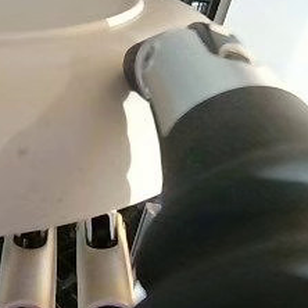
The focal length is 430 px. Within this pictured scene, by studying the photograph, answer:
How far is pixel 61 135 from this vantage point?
0.100 m

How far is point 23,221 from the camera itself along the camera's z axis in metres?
0.097

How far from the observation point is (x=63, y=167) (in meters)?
0.101

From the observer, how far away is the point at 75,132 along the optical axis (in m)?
0.102

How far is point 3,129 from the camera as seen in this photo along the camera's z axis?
0.093m
